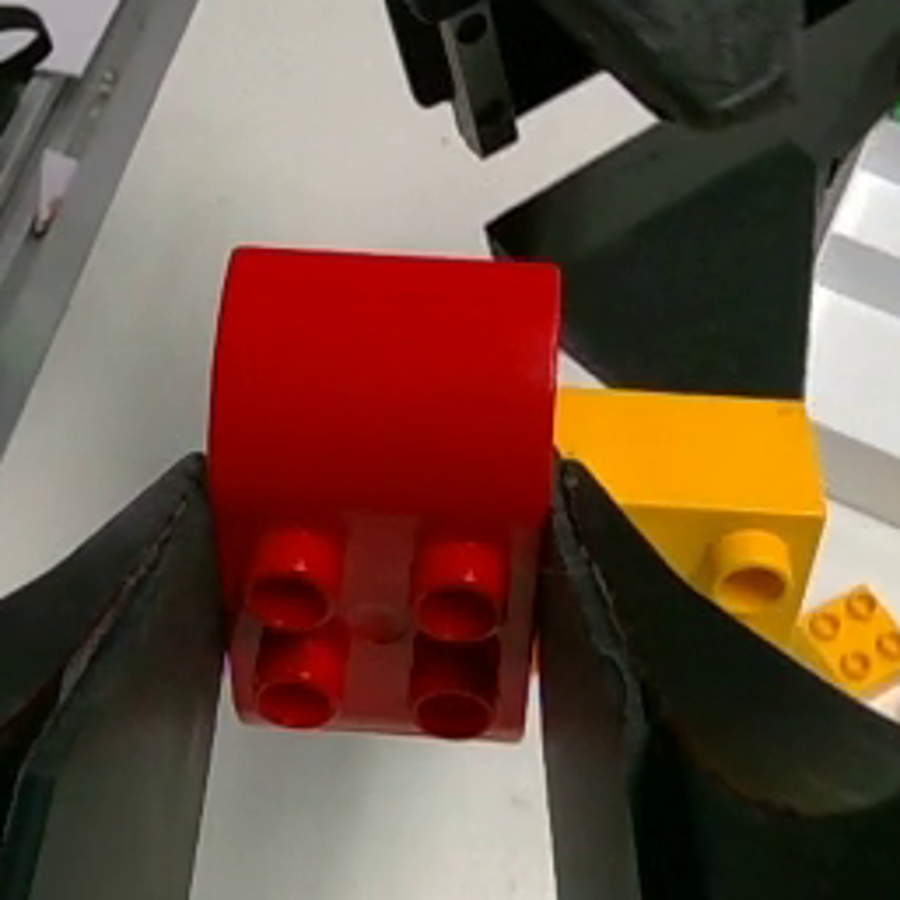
Is the red lego at pixel x=383, y=404 more than 2 cm wide, edge to edge? Return a boolean.
Answer: True
Tell me the distance from the viewpoint to the red lego at pixel x=383, y=404.
Answer: 12 cm
Please tell me the depth of the yellow lego at pixel x=856, y=649 as seen from the camera.
Answer: 46 cm
